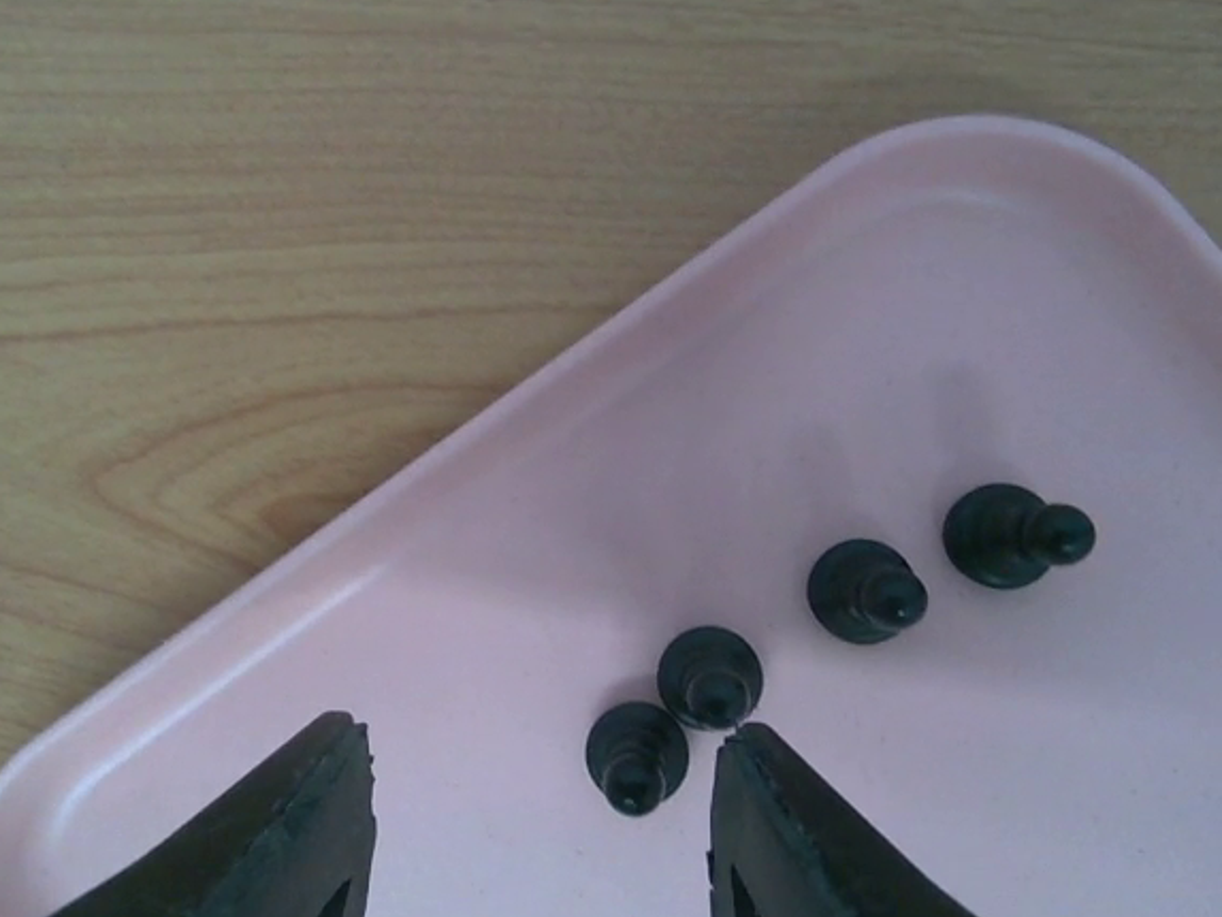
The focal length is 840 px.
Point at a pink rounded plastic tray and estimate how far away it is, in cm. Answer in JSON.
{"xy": [977, 301], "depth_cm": 12.8}
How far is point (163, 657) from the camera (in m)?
0.131
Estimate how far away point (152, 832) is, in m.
0.139
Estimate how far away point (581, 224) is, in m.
0.141
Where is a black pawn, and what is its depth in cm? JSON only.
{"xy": [1005, 536], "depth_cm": 11.5}
